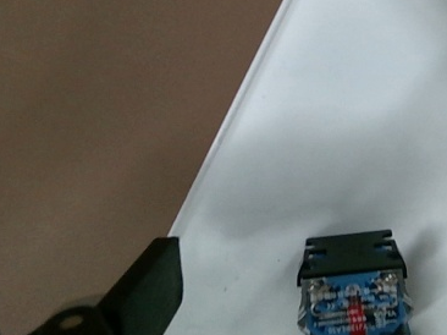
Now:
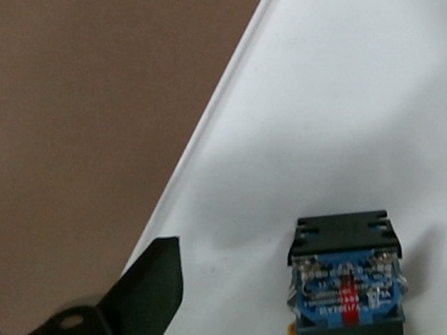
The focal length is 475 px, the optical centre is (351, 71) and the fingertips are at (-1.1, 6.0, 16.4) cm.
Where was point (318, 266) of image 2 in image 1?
[326, 288]
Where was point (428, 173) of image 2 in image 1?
[425, 179]
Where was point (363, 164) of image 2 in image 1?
[365, 176]
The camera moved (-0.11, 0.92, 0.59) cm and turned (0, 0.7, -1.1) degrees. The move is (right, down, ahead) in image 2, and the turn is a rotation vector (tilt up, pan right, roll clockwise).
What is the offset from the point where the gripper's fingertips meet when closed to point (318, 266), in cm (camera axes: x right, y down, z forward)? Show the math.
Same point in image 1: (326, 288)
Lens distortion: small
Corrected for the turn = (326, 288) rotated by (0, -0.7, 1.1) degrees = (316, 288)
Shift in y = 288 - 266 = 22 px
Pixels from centre = 288 - 71 = 217 px
Depth = (focal length × move down - pixels from centre × move ahead) / shift = (475 × 0.92 - 217 × 0.59) / 22 = (437 - 128.03) / 22 = 308.97 / 22 = 14.0 cm
Right of the camera = (x - centre x) × depth / focal length = (318 - 351) × 14.0 / 475 = -1.0 cm
Down from the camera = (y - centre y) × depth / focal length = (266 - 71) × 14.0 / 475 = 5.7 cm
Offset = (right, down, depth) - fingertips = (-1.0, 5.7, 14.0) - (-1.1, 6.0, 16.4) = (0.1, -0.3, -2.4) cm
Between the fingers? yes
